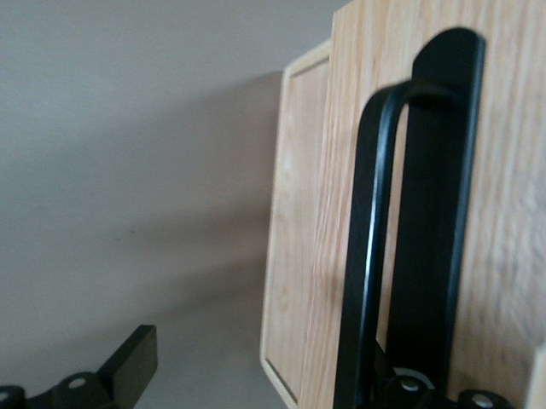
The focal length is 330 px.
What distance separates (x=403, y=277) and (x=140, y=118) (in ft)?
0.87

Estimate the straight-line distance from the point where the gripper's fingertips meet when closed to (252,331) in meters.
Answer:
0.23

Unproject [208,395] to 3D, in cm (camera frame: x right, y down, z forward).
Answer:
(-7.5, 20.9, 36.9)

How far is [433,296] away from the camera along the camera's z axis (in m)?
0.12

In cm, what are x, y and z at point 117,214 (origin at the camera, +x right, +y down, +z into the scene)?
(-14.6, 0.5, 30.4)

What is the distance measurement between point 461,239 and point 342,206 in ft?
0.21

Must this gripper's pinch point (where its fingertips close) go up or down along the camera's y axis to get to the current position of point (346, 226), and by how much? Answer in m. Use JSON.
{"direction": "up", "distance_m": 0.044}

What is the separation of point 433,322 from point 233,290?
0.878 feet

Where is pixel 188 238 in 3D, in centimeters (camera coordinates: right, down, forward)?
(-8.8, 2.9, 33.5)

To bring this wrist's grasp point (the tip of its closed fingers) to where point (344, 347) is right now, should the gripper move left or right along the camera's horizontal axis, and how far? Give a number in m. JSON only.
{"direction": "right", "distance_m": 0.037}

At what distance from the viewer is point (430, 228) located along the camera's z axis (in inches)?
4.92

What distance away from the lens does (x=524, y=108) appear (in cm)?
10.1

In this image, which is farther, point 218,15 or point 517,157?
point 218,15

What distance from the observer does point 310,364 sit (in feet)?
0.63

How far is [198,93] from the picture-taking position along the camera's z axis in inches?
12.57

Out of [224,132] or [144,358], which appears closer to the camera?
[144,358]

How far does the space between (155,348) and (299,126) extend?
9.07 inches

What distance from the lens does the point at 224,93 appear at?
33.0 centimetres

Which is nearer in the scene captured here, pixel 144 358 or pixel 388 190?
pixel 388 190

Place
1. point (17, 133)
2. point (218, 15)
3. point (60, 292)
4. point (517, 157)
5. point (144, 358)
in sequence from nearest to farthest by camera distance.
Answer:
point (517, 157) → point (144, 358) → point (17, 133) → point (60, 292) → point (218, 15)

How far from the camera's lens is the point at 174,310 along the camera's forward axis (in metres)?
0.34

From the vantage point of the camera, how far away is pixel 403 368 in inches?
5.12

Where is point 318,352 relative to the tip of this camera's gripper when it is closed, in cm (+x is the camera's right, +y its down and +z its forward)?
(3.6, 2.8, 2.2)

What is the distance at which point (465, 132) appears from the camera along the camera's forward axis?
114 mm

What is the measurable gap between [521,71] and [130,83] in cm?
28.9

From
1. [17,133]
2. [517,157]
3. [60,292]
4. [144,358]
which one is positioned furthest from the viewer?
[60,292]

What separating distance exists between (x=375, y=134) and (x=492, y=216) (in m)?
0.05
